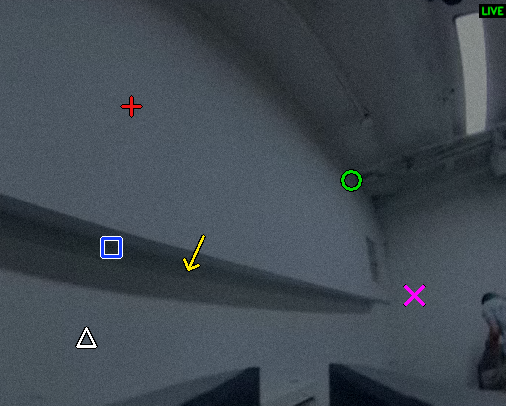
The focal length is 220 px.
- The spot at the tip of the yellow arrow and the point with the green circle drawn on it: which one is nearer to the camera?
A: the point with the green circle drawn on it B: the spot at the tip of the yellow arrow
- B: the spot at the tip of the yellow arrow
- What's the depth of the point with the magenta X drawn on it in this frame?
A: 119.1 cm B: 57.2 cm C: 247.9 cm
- C: 247.9 cm
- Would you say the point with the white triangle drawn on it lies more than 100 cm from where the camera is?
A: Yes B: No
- B: No
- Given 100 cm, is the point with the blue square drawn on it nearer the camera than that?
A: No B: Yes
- B: Yes
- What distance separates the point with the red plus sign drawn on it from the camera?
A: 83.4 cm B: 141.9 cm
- A: 83.4 cm
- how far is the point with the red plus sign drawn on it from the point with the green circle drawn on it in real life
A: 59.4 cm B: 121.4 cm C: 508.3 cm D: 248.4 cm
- D: 248.4 cm
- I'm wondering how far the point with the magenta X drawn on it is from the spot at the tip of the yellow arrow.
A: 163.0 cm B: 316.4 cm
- B: 316.4 cm
